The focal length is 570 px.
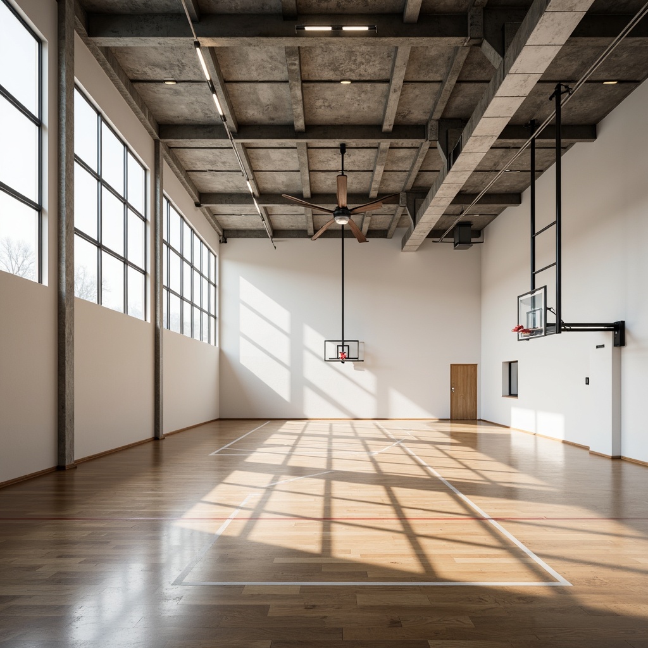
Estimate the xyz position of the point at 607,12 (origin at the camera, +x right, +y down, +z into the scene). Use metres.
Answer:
(3.82, -4.21, 7.66)

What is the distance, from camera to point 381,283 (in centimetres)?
1912

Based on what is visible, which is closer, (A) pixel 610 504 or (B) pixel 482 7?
(A) pixel 610 504

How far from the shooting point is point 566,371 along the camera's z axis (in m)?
12.1

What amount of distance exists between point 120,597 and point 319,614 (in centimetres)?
120

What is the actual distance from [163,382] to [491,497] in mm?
8356

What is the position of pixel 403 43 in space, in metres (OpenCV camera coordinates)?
(1.12, -3.97, 8.03)

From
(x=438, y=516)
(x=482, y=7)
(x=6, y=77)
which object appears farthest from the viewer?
(x=482, y=7)

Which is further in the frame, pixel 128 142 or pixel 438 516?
pixel 128 142

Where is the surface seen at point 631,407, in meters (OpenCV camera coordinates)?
(5.08, 1.38, 9.38)

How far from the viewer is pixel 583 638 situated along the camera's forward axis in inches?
112

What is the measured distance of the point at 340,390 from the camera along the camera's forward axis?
18797mm

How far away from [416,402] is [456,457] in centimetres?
936

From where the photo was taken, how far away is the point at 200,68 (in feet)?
30.7

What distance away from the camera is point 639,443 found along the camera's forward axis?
9062mm

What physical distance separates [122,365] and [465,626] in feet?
27.4

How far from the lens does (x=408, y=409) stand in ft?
61.6

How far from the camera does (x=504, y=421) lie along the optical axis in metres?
16.5

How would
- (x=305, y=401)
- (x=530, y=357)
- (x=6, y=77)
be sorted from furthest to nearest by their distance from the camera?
(x=305, y=401)
(x=530, y=357)
(x=6, y=77)

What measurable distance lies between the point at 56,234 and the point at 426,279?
1349 cm

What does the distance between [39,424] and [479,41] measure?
782 centimetres

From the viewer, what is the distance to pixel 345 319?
1898cm

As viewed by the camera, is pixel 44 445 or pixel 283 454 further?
pixel 283 454
